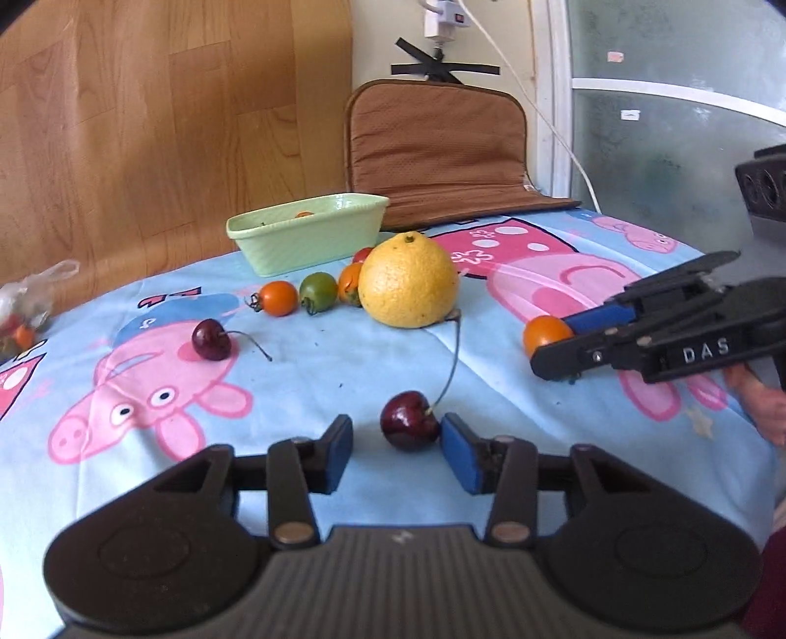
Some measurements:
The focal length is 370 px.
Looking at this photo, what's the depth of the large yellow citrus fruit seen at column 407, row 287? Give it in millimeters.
218 mm
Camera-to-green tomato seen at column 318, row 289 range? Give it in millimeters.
261 mm
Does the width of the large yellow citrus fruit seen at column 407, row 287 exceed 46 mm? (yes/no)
yes
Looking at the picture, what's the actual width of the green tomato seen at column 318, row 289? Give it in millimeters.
30 mm
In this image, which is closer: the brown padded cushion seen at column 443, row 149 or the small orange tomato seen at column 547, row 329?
the small orange tomato
